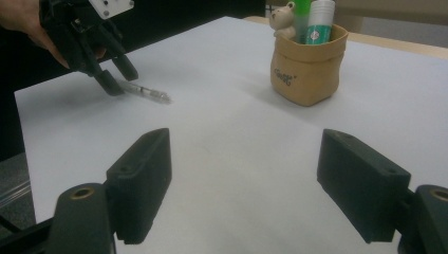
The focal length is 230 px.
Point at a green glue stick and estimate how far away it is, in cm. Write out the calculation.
Position in the image: (319, 22)
Edges: (308, 20), (331, 24)
Apparent size = √((331 - 308)² + (24 - 20)²) = 23 px
Actual size ≈ 2.5 cm
Depth = focal length · actual size / apparent size = 230 · 2.5 / 23 = 25.0 cm
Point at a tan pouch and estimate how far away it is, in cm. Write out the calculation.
Position in the image: (305, 65)
Edges: (273, 56), (338, 69)
Apparent size = √((338 - 273)² + (69 - 56)²) = 66 px
Actual size ≈ 7.4 cm
Depth = focal length · actual size / apparent size = 230 · 7.4 / 66 = 25.8 cm
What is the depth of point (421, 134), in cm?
22.5
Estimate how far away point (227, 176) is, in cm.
21.6
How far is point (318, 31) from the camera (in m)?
0.25
